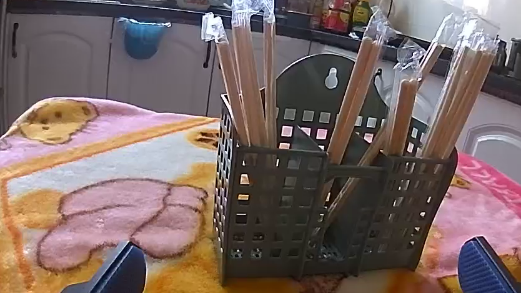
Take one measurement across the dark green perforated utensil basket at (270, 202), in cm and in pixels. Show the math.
Physical span ≈ 17.6 cm
Edges: (326, 54), (340, 273)
Apparent span = √((340 − 326)² + (273 − 54)²) = 219 px
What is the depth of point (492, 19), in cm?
141.5
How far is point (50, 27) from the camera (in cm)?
112.8
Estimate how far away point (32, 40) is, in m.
1.107
